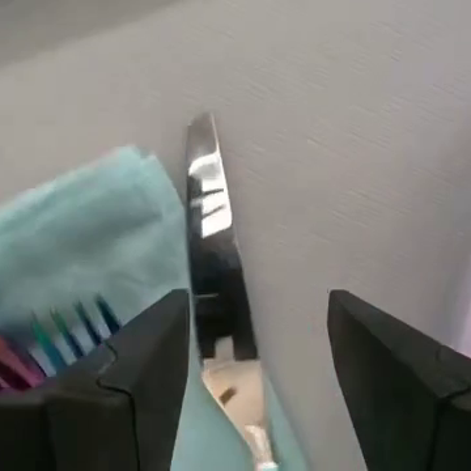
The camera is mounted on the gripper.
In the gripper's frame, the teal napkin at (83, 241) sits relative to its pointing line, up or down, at 1.0 cm up.
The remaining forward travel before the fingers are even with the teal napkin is 2.5 cm.
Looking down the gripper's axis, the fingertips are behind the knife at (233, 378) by 2.2 cm.
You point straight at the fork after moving 6.6 cm to the left and 2.1 cm down.
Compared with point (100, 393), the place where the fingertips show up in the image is higher.
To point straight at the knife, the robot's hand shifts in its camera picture down.
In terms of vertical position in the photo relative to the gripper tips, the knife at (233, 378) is further down.
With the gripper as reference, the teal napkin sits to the left.
